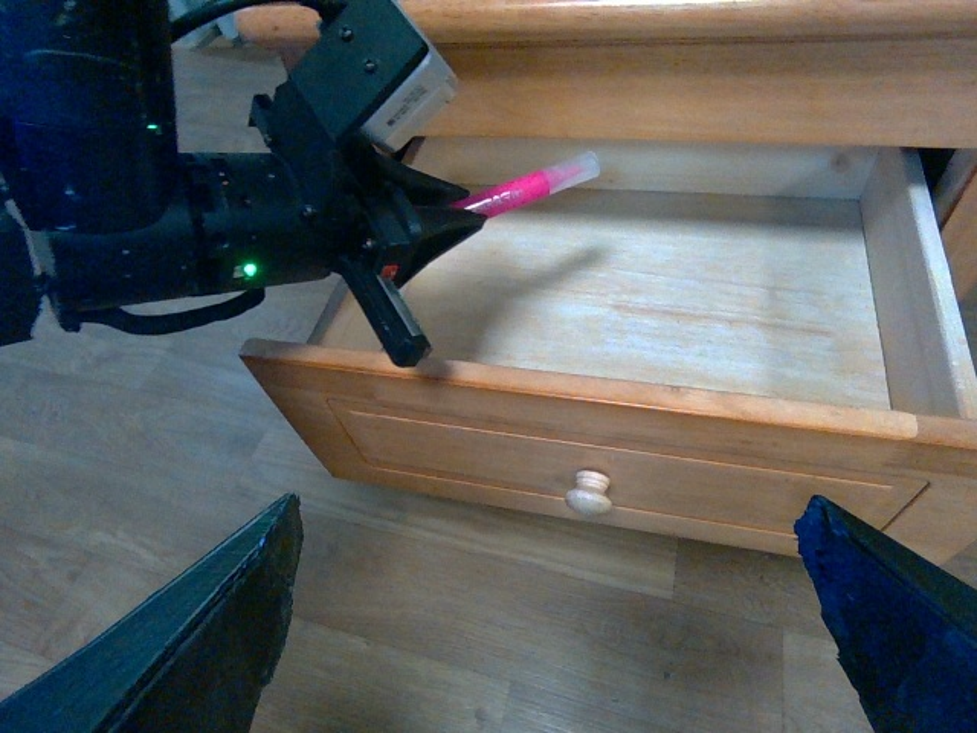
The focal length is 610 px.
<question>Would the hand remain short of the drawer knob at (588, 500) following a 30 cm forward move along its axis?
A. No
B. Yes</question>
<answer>A</answer>
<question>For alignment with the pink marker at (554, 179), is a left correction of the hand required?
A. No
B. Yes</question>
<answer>A</answer>
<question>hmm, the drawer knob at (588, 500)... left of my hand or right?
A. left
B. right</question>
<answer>B</answer>
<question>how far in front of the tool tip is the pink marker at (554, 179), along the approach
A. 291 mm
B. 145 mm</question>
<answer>A</answer>
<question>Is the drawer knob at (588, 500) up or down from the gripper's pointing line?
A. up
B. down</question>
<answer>B</answer>
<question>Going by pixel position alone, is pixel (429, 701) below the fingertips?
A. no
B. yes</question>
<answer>B</answer>
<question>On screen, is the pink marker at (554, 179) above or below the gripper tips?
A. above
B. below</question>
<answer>A</answer>
